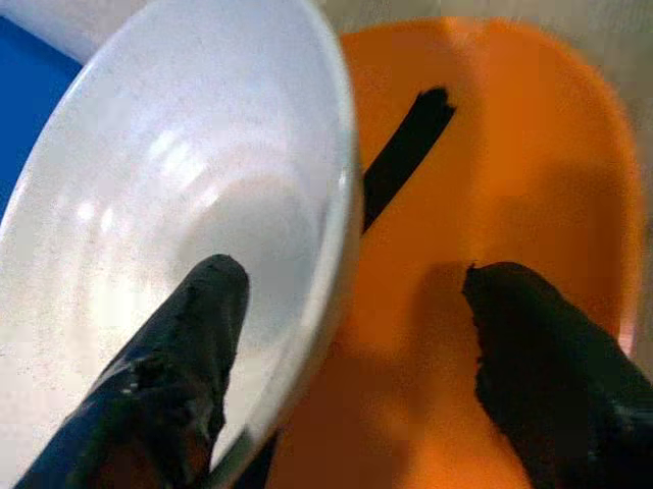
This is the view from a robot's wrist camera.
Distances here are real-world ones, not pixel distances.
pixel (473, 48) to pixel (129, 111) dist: 130 mm
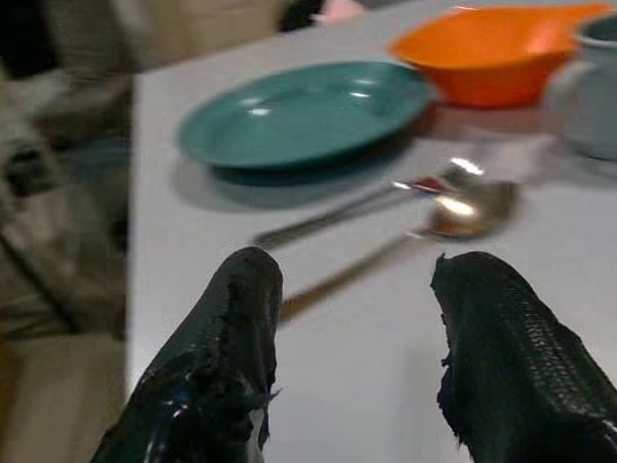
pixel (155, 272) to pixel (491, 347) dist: 287 mm
